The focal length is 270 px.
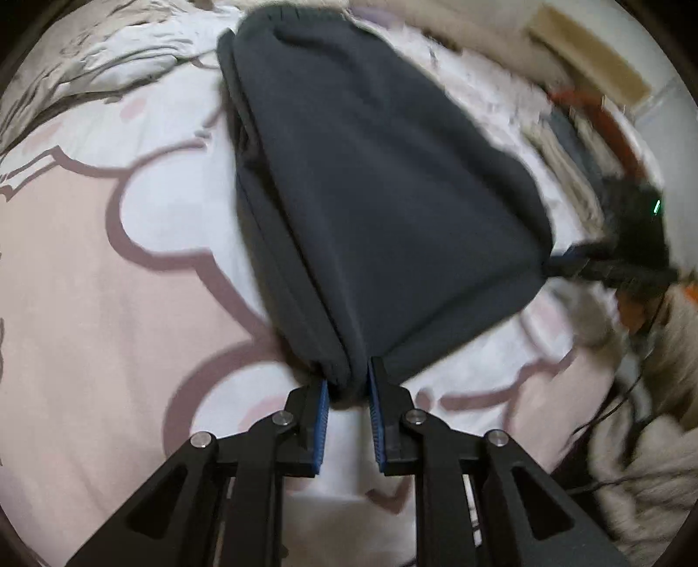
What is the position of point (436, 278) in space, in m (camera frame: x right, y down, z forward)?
(0.051, -0.009, 0.145)

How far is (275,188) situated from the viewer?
11.9 centimetres

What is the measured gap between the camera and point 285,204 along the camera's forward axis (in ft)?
0.371

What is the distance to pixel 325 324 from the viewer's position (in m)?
0.106

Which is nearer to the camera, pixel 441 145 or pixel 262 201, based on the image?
pixel 262 201

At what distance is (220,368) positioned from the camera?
102 mm

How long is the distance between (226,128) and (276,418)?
0.181 metres

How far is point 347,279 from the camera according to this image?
122 mm

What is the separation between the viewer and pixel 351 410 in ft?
0.365

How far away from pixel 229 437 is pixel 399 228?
131mm

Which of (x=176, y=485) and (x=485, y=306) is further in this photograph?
(x=485, y=306)

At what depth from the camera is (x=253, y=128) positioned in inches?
4.78

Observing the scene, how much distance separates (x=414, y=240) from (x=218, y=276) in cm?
10.6

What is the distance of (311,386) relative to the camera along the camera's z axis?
0.094 metres

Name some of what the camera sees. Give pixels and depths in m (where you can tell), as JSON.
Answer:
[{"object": "bed cover", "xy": [87, 271]}, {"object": "dark grey garment", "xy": [375, 188], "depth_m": 0.150}]

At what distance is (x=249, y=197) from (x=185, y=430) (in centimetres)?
11.1

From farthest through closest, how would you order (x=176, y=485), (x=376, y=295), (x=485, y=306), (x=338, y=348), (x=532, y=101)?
(x=532, y=101)
(x=485, y=306)
(x=376, y=295)
(x=338, y=348)
(x=176, y=485)

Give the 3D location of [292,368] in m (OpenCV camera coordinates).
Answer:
(-0.023, 0.032, 0.110)
